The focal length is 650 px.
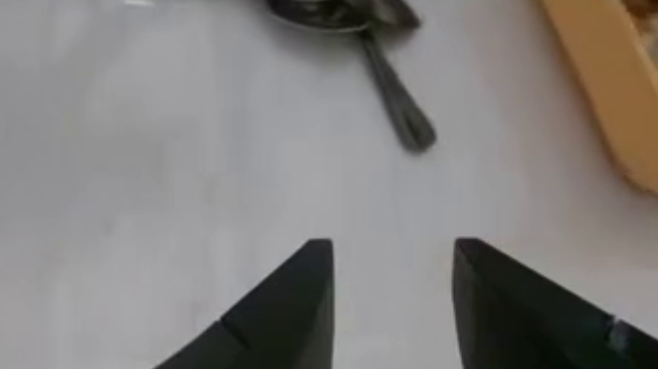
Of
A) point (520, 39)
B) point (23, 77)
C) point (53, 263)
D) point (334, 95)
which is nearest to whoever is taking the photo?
point (53, 263)

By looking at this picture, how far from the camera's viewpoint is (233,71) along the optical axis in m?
0.277

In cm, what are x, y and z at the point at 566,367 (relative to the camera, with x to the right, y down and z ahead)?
(2.4, 1.8, 6.6)

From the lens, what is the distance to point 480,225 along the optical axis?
28.3cm

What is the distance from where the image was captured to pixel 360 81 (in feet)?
0.984

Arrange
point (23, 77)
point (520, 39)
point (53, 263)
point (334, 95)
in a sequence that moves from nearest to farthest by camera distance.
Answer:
point (53, 263) → point (23, 77) → point (334, 95) → point (520, 39)

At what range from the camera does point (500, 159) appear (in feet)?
1.008

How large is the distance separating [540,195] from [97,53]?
20.6 centimetres

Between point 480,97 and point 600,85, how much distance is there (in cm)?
6.9

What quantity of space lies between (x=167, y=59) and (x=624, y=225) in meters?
0.227

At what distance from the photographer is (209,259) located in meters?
0.236

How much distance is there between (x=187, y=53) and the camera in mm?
274

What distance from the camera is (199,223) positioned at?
240mm

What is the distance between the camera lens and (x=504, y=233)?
0.935 feet

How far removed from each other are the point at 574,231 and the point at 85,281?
21.2cm

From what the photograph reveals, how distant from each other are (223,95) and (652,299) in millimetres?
214

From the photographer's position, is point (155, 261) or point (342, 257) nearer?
point (155, 261)

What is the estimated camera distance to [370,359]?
0.238 metres

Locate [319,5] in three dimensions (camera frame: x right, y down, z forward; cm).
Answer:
(-0.4, -8.2, 29.3)

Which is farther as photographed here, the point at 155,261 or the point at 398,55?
the point at 398,55

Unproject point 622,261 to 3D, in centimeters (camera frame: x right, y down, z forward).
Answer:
(13.6, 3.6, 30.2)

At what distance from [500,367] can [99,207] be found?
18.0cm

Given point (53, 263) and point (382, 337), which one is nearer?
point (53, 263)
